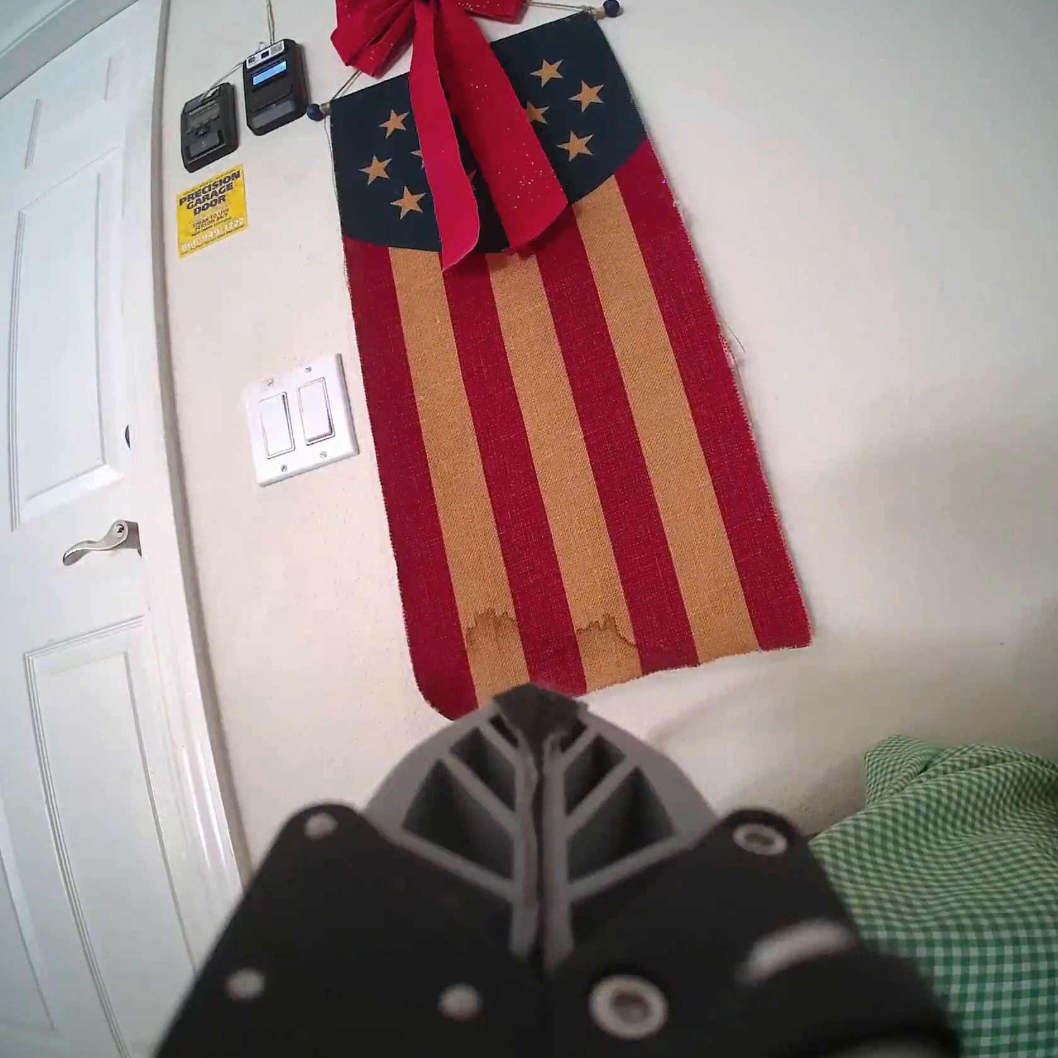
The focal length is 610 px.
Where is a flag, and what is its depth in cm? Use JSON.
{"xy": [587, 528], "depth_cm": 55.2}
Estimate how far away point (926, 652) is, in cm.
48.8
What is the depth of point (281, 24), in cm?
71.9
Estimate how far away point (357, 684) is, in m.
0.581
